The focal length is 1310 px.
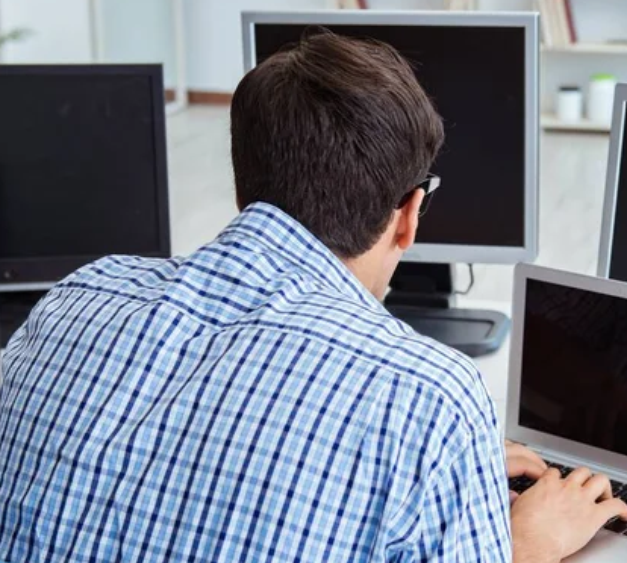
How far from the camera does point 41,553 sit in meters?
1.05

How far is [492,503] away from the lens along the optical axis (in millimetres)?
1020

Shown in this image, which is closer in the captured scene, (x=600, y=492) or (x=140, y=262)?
(x=140, y=262)

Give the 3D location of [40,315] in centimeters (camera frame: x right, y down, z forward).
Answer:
(-25, 3, 118)

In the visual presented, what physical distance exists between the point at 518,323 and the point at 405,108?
1.94 feet

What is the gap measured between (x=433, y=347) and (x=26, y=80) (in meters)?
1.23

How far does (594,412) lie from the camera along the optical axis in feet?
5.38

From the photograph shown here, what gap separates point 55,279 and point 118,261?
948 mm

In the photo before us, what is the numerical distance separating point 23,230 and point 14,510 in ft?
3.64

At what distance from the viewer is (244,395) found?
3.30ft

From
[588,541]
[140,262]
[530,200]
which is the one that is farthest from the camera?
[530,200]

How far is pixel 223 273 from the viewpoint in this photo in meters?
1.10

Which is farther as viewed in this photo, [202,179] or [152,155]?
[202,179]

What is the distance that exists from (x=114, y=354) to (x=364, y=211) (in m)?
0.26

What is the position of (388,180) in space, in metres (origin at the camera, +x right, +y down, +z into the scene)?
(0.07, -0.09, 1.17)

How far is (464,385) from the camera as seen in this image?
3.30 ft

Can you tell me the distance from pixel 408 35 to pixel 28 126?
619 millimetres

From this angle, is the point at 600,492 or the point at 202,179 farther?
the point at 202,179

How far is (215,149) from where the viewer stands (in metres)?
6.84

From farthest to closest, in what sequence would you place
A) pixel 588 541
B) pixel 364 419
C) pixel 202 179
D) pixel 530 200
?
pixel 202 179
pixel 530 200
pixel 588 541
pixel 364 419

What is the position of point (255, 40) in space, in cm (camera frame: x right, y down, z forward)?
(-9, -39, 214)

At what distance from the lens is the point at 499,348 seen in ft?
6.99

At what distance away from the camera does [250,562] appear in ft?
3.22
